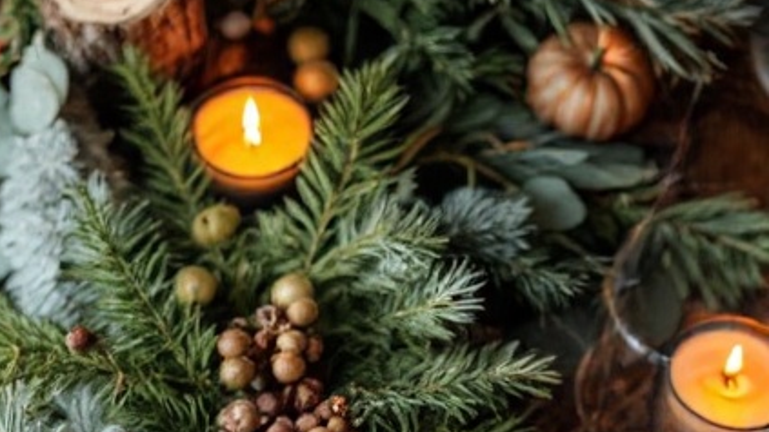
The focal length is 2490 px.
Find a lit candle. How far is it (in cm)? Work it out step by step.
Pixel: (251, 137)
Opposite edges: (235, 80), (268, 196)
Apparent size = sqrt((268 - 235)^2 + (196 - 80)^2) = 121 px
Real size: about 5.4 cm
Depth = focal length * real size / apparent size = 2490 * 5.4 / 121 = 111.1 cm
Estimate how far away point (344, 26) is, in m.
1.179
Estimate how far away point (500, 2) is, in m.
1.157
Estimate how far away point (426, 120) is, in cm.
115.0
